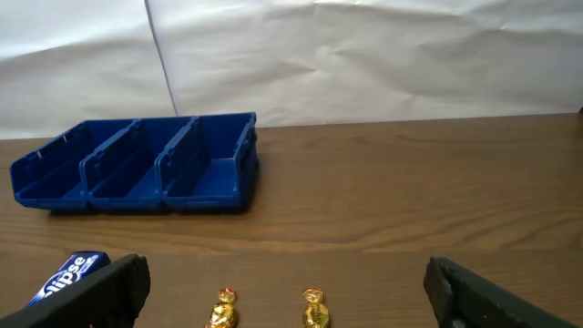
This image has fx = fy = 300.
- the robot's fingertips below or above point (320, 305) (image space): above
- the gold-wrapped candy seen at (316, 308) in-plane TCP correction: 2.1cm to the right, 15.3cm down
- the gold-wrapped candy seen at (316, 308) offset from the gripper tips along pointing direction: 9.3cm
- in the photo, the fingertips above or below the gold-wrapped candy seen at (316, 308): above
